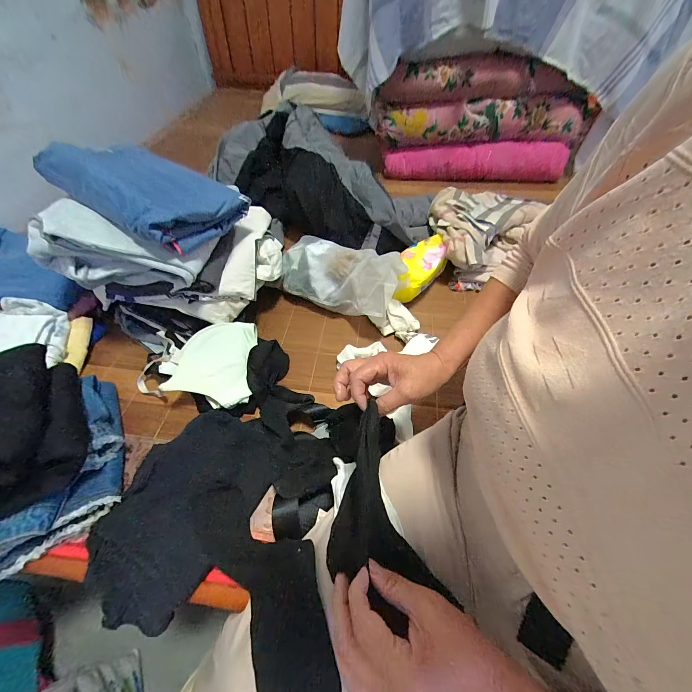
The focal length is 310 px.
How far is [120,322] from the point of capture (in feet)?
2.09

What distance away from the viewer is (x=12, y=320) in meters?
0.56

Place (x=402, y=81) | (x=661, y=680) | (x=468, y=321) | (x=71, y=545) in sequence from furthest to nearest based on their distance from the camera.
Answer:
1. (x=402, y=81)
2. (x=71, y=545)
3. (x=468, y=321)
4. (x=661, y=680)

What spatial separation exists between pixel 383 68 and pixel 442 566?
1081 millimetres

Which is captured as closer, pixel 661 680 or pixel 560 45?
pixel 661 680

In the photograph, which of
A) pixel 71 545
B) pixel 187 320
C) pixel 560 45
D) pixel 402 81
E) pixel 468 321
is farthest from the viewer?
pixel 402 81

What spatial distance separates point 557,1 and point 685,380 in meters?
1.12

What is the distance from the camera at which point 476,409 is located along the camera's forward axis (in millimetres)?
266

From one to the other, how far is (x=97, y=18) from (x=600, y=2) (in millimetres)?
1683

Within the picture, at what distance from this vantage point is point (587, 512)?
7.29 inches

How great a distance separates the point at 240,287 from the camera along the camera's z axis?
58.4 cm

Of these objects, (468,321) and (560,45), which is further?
(560,45)

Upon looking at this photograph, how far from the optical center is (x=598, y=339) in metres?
0.19

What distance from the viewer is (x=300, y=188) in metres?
0.87

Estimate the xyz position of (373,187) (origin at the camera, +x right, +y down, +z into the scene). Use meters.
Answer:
(0.066, -0.385, 0.742)

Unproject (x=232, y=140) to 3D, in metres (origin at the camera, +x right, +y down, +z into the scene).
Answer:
(-0.307, -0.555, 0.828)

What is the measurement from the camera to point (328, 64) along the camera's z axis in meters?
1.53

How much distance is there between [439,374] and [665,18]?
112.1 centimetres

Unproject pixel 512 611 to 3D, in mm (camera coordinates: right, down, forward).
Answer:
(144, 229, 265)

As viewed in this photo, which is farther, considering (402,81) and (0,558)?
(402,81)

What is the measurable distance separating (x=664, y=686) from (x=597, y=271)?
0.700 ft

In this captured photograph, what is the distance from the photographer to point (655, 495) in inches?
6.16

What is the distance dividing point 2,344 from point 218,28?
186.7 cm
